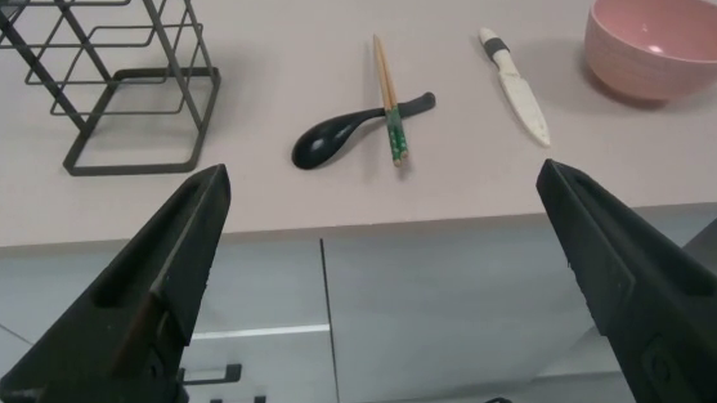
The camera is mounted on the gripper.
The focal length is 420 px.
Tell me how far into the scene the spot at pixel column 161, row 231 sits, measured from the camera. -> I'd estimate 0.095 meters.
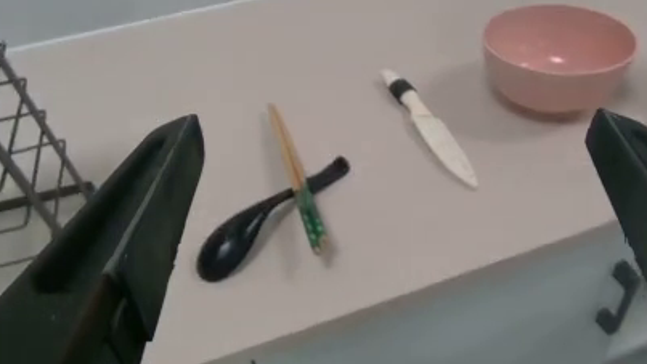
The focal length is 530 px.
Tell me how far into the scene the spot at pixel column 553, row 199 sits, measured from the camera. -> I'd estimate 0.428 meters.
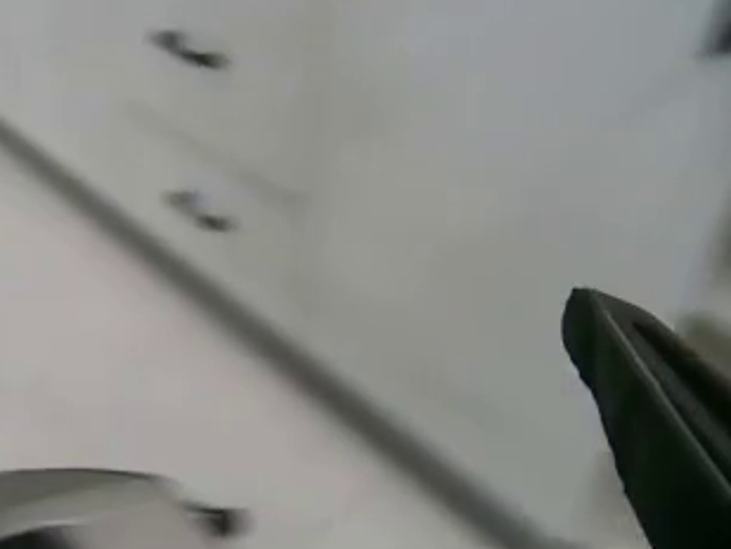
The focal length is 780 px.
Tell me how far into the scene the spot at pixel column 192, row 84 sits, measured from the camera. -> I'd estimate 0.921 meters.
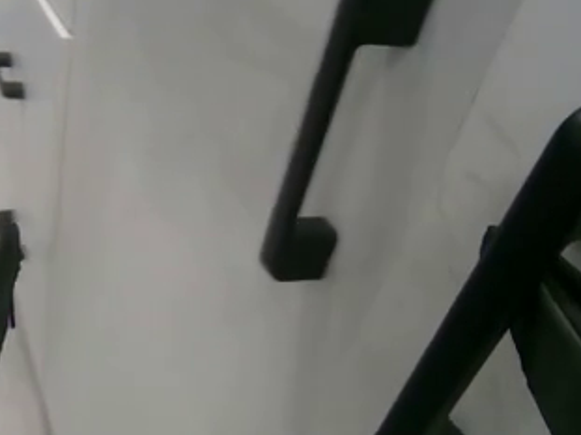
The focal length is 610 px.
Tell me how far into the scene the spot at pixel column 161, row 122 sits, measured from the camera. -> I'd estimate 0.320 meters.
